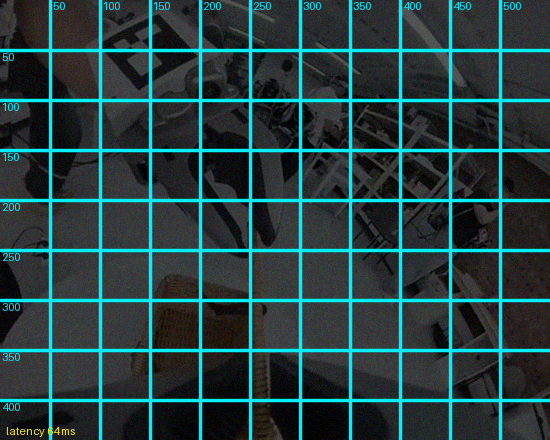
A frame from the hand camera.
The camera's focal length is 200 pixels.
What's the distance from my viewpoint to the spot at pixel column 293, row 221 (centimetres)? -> 234
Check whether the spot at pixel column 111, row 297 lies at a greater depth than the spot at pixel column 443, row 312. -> no
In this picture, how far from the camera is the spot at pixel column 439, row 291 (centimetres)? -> 191
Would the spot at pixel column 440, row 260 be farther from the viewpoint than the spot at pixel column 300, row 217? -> no
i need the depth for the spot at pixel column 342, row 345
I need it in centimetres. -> 125
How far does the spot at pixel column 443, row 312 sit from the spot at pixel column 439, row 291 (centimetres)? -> 45
